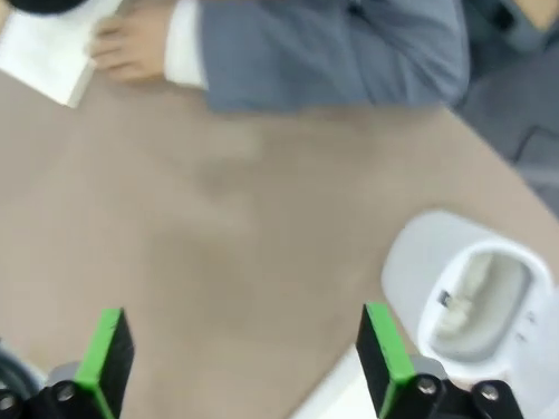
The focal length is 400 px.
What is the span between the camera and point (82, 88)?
40.8cm

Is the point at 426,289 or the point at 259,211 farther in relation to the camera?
the point at 259,211

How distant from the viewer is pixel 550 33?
3.612ft

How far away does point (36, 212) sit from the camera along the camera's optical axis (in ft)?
1.428

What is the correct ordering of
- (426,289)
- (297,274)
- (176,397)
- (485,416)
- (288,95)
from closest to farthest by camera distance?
(485,416) → (426,289) → (288,95) → (297,274) → (176,397)

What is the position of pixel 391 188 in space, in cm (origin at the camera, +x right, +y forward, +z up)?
(12.3, 43.6, 2.3)

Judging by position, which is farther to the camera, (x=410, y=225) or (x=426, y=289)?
(x=410, y=225)

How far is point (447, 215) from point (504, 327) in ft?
0.442

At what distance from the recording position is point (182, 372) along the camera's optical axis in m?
0.476

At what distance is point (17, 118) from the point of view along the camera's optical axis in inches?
16.23

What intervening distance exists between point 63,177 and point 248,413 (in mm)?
380

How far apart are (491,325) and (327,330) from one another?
0.630 feet

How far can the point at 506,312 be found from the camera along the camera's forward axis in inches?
14.76

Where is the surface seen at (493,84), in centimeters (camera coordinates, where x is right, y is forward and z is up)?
(75.6, 125.0, 44.9)

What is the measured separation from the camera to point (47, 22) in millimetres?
388

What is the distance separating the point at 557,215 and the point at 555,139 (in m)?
0.299

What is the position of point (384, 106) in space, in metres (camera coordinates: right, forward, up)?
(0.113, 0.419, 0.112)

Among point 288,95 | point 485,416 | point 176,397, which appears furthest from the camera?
point 176,397

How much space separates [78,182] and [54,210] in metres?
0.050

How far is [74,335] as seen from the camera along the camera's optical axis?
468mm

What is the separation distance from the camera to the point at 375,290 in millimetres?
458

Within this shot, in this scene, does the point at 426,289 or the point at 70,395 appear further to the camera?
the point at 426,289

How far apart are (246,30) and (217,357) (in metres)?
0.372
